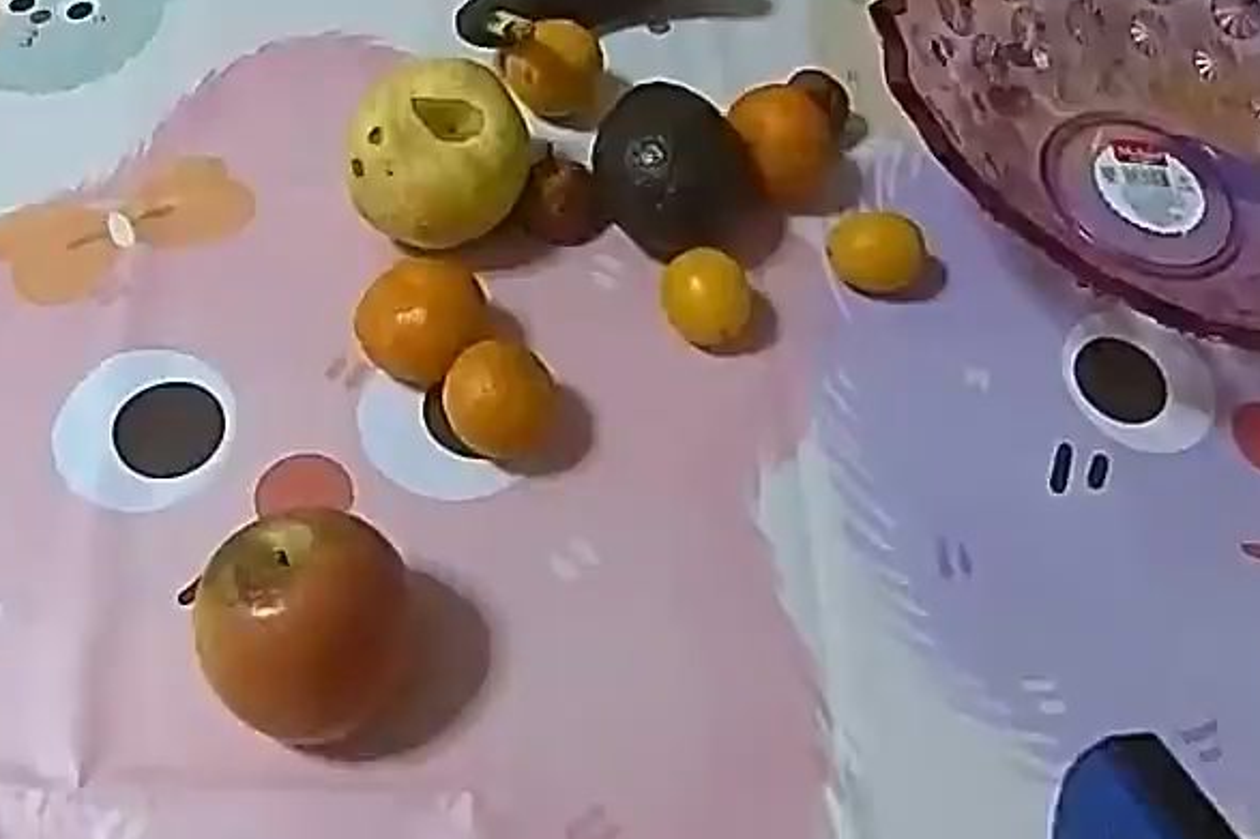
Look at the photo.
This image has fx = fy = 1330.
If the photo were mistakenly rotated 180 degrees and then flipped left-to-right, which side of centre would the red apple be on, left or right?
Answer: Left.
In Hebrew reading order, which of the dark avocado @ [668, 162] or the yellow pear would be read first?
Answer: The dark avocado.
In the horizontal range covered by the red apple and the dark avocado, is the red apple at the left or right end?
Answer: Left.
